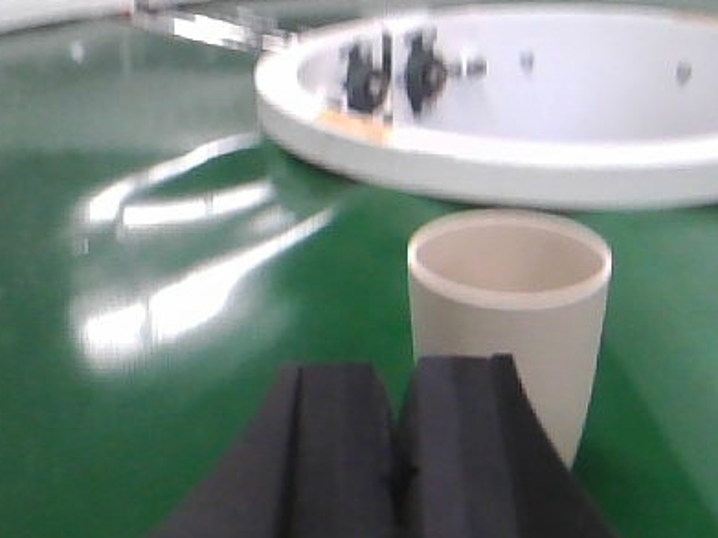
The estimated depth of the surface at (318, 421) from the camera is 108 mm.
Along the camera's viewing axis, the surface at (112, 502) is 377 mm out.
The camera's distance to the surface at (85, 140) comes out to 803 mm.
From the lens, the surface at (302, 509) is about 95 mm away.
Of the surface at (465, 248) and the surface at (504, 101), the camera is farther from the surface at (504, 101).
The camera is separated from the surface at (566, 509) by 93 mm.
